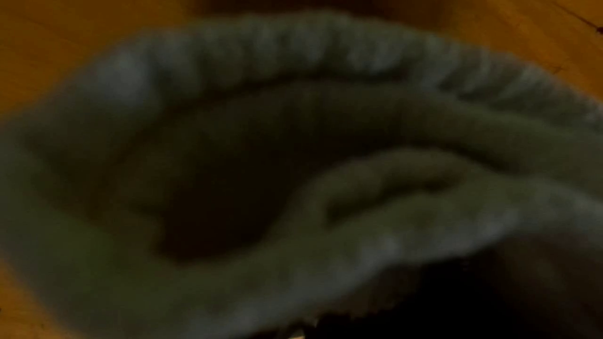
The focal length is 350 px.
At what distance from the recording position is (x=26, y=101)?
7.32 inches

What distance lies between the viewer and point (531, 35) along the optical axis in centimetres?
20.8

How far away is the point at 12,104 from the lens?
0.186 metres

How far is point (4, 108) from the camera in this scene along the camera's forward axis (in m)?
0.186

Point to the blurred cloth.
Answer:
[306,47]

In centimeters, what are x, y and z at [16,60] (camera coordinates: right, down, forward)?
(-14.9, -5.7, 18.0)

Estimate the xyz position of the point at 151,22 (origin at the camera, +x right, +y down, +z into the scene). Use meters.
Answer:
(-0.079, -0.079, 0.182)

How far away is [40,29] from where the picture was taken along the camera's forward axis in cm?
17.7

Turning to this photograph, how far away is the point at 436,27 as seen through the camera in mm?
200

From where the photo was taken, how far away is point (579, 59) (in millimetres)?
217

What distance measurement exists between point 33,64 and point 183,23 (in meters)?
0.080

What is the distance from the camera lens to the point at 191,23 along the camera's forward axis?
183mm

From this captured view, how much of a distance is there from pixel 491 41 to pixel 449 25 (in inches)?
1.16
